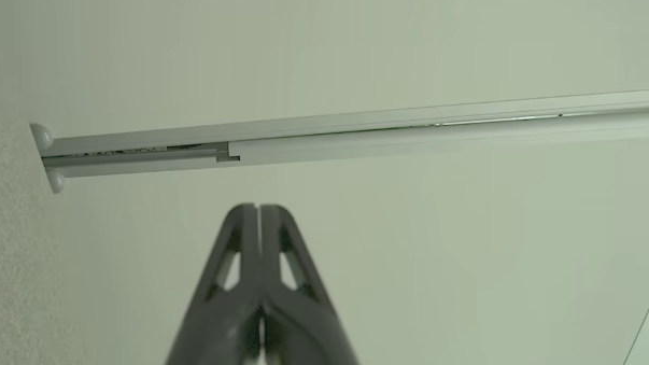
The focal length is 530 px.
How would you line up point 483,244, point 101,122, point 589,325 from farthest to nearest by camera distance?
1. point 589,325
2. point 483,244
3. point 101,122

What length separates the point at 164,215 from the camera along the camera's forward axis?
2.536 feet

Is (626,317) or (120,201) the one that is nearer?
(120,201)

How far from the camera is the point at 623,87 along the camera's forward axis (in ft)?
2.458

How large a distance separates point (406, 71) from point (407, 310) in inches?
16.86

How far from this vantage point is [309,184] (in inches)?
30.82

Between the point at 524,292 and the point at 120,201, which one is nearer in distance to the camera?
the point at 120,201

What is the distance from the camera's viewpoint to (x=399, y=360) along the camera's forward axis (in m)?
0.989

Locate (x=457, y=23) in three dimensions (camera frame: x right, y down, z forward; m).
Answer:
(0.170, -0.205, 0.697)

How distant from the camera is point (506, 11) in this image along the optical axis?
0.698 metres

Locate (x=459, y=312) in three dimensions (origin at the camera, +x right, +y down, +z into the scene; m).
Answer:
(0.233, 0.228, 0.947)

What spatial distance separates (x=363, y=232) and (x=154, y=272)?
1.112 feet

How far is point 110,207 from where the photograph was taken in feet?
2.470

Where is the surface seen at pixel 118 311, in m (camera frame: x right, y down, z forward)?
(-0.343, 0.217, 0.849)

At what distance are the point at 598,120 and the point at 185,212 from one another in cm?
60.1

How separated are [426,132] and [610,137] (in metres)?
0.259

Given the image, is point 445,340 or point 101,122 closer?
point 101,122

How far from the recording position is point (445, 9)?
686mm

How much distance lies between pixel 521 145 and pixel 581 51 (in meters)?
0.147

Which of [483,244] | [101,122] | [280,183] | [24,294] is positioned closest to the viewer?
[24,294]

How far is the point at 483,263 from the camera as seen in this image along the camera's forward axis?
35.36 inches

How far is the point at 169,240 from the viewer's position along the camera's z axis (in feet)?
2.610

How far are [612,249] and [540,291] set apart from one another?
5.15 inches
